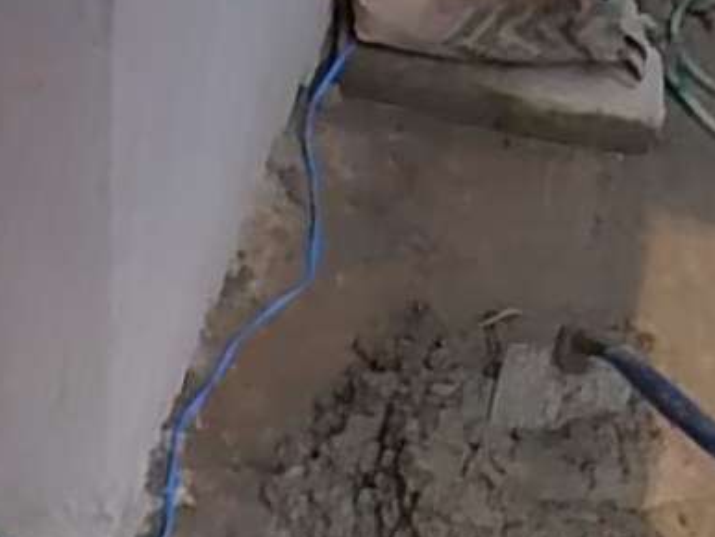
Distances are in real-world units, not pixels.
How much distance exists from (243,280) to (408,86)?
0.402 meters

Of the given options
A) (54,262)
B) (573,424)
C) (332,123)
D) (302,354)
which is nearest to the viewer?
(54,262)

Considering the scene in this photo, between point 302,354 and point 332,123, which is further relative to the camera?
point 332,123

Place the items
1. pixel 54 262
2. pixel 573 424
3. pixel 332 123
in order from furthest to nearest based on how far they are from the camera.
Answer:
1. pixel 332 123
2. pixel 573 424
3. pixel 54 262

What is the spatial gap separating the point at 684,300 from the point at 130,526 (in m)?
0.831

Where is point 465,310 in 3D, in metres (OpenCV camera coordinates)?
(0.155, 0.060, 1.849)

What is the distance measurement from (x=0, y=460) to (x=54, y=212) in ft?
1.049

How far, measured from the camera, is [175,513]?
150.8cm

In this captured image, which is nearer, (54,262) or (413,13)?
(54,262)

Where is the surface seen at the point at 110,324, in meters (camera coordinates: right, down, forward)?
(-0.225, 0.052, 1.180)

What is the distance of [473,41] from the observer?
1.853 m

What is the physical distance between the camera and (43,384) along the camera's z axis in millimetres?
1185

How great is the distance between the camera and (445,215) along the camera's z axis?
6.201 ft

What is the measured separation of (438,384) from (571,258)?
38.4cm

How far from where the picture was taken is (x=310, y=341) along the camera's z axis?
1777 millimetres

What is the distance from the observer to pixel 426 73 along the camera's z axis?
193.7 centimetres

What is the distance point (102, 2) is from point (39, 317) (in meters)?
0.352

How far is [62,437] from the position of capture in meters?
1.234

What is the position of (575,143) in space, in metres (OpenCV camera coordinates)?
(0.327, -0.187, 1.963)

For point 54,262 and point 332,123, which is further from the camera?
point 332,123

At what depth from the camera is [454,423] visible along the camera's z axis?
4.959 ft

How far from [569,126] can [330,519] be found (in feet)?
2.403

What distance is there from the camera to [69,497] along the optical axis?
1.289 m
